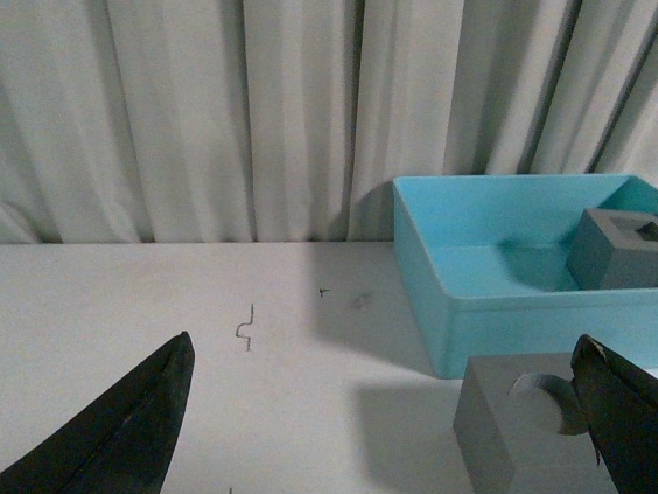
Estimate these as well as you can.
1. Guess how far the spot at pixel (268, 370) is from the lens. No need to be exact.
44 cm
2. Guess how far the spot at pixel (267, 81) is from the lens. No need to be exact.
50 cm
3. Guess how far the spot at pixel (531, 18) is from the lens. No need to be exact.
48 cm
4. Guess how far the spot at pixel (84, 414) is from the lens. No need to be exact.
7 cm
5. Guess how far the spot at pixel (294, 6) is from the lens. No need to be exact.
46 cm
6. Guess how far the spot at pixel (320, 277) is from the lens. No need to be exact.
56 cm
